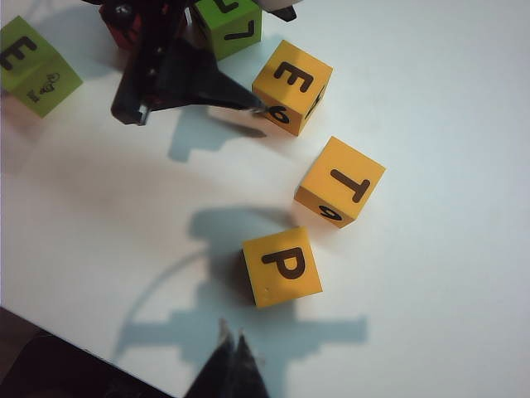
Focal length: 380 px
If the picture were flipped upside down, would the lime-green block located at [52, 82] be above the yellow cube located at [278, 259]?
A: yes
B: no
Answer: B
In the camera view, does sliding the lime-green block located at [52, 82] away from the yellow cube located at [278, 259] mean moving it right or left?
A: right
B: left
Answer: B
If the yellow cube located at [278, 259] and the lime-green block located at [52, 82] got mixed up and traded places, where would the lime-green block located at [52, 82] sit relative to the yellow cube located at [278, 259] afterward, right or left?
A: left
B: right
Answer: B
